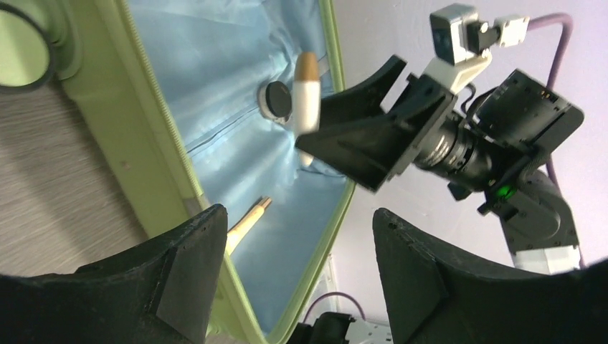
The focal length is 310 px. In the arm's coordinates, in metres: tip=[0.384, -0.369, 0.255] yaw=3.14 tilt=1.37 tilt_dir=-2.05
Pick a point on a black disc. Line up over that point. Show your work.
Black disc: at (276, 100)
Spot straight below the gripper: (35, 219)
Error right in the image ≈ 0.297 m
Error up in the image ≈ 0.210 m
Image right, in the arm's axes = (cos(yaw), sin(yaw)) = (cos(3.14), sin(3.14)) = (-1.000, 0.002)
Image up, in the arm's axes = (-sin(yaw), cos(yaw)) = (-0.002, -1.000)
Move = error right × image right + error up × image up = 0.297 × (-1.000, 0.002) + 0.210 × (-0.002, -1.000) = (-0.297, -0.209) m
Target = tip + move = (0.384, -0.369) + (-0.297, -0.209) = (0.087, -0.578) m
Length of the move = √((-0.297)² + (-0.209)²) = 0.363 m
Lined up already (within 0.02 m)? 0.363 ≥ 0.02, so no
